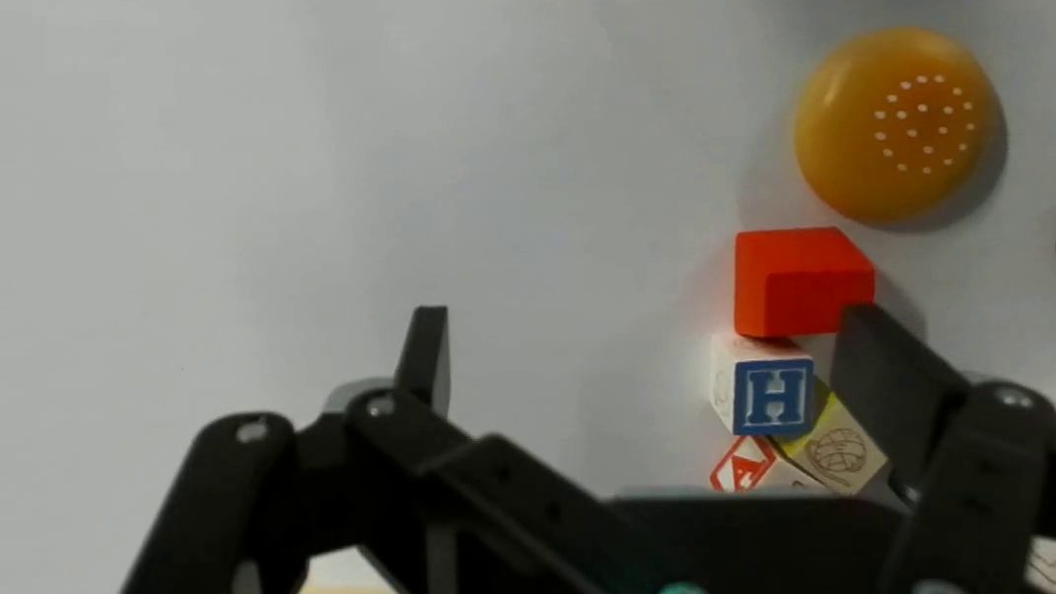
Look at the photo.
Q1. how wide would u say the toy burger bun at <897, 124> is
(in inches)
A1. approximately 2.6in

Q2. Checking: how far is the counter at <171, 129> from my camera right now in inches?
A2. approximately 10.5in

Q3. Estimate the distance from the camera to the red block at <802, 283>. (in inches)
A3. approximately 9.7in

